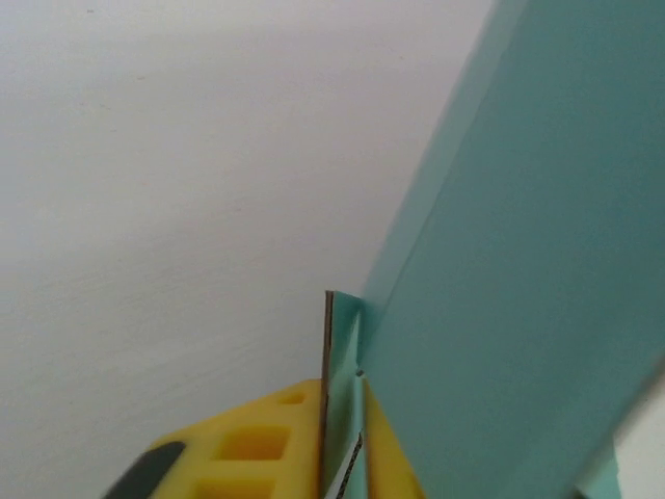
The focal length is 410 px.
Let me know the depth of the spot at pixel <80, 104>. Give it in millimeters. It's roughly 209 mm from the lens.
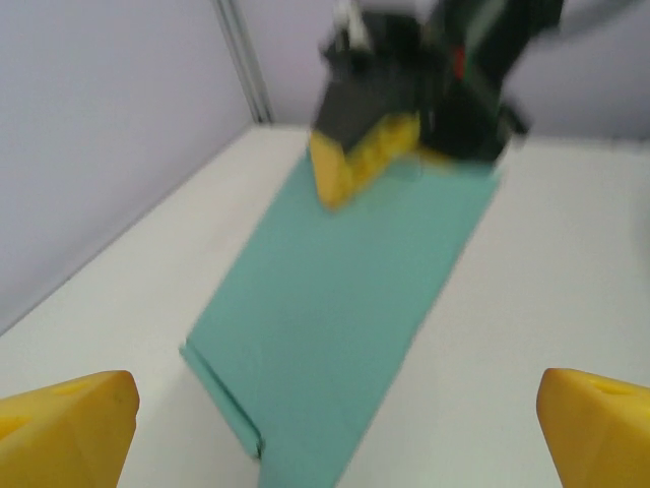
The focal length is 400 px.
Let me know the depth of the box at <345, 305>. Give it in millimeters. It's roughly 182 mm from the lens.
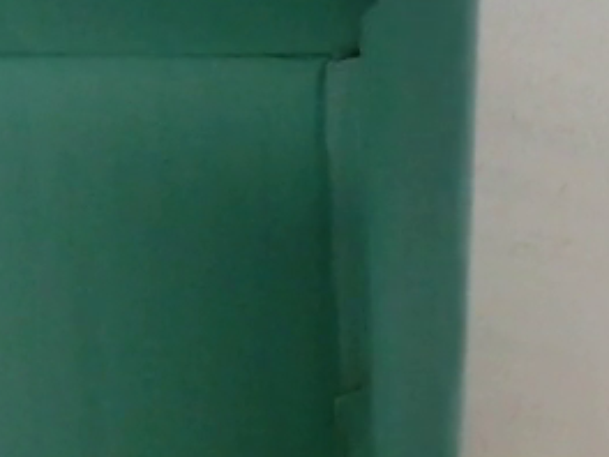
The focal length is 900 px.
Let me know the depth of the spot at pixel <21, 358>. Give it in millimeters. It's roughly 91 mm from the lens.
